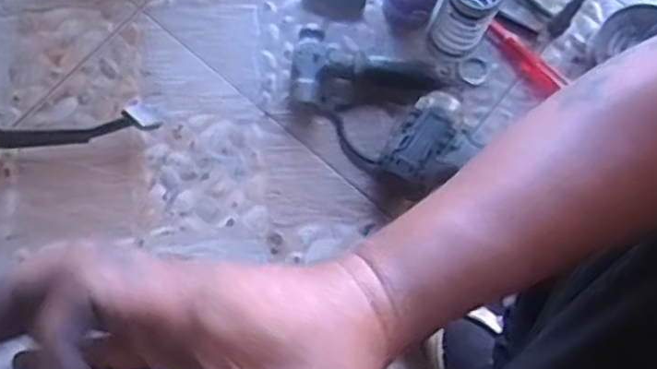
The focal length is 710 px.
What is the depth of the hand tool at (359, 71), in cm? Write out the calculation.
Edges: (297, 39), (448, 86)
Real size parallel to the image plane ≈ 18.6 cm
Size in pixels = √((448 - 297)² + (86 - 39)²) = 158 px
Depth = focal length × real size / size in pixels = 710 × 18.6 / 158 = 83.6 cm
